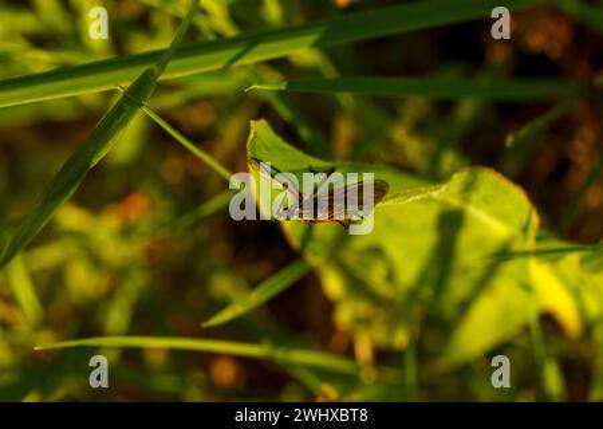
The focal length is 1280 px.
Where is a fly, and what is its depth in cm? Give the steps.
Pixel: (327, 200)
Endpoints: (252, 164), (375, 204)
Span in the image = sqrt((375 - 252)^2 + (204 - 164)^2) = 129 px
Actual span: about 1.1 cm
Depth = focal length * actual span / span in the image = 1280 * 1.1 / 129 = 10.9 cm
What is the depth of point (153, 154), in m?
0.168
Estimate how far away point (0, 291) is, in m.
0.157
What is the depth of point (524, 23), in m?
0.159
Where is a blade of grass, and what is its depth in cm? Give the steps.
Pixel: (224, 347)
Endpoints: (34, 347), (395, 372)
Span in the image = sqrt((395 - 34)^2 + (372 - 347)^2) = 362 px
Actual span: about 3.9 cm
Depth = focal length * actual span / span in the image = 1280 * 3.9 / 362 = 13.8 cm
